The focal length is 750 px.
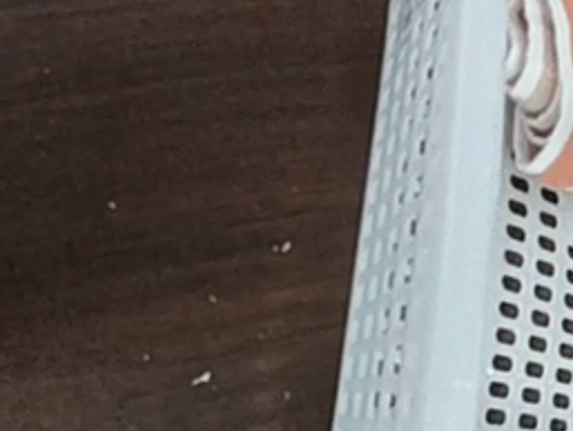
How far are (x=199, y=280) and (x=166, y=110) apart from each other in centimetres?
5.2

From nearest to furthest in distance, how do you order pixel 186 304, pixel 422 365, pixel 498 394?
pixel 422 365 → pixel 186 304 → pixel 498 394

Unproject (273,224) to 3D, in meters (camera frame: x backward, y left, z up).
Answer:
(-0.231, 0.004, -0.003)

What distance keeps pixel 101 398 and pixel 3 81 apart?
0.310 feet

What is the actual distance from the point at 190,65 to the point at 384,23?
77 millimetres

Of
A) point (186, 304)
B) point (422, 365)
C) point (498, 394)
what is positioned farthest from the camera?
point (498, 394)

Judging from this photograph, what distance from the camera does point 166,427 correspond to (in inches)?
8.08

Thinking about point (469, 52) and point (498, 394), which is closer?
point (469, 52)

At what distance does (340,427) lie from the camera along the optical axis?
8.26 inches

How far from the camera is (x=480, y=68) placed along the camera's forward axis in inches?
5.34

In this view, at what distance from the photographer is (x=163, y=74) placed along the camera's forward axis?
0.738 ft

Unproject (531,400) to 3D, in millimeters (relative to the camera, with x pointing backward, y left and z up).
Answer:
(-257, -89, -66)

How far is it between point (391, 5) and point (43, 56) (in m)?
0.116

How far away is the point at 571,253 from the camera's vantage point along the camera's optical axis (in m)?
0.280

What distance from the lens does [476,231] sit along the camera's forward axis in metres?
0.128

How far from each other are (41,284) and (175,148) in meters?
0.057

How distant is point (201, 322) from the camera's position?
21.6 cm

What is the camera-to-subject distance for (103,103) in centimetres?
21.5

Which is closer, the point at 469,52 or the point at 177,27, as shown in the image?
the point at 469,52

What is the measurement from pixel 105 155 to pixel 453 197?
0.387 ft

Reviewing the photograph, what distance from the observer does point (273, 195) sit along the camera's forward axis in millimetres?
233

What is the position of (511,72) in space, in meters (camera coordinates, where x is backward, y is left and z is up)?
(-0.250, -0.077, 0.050)
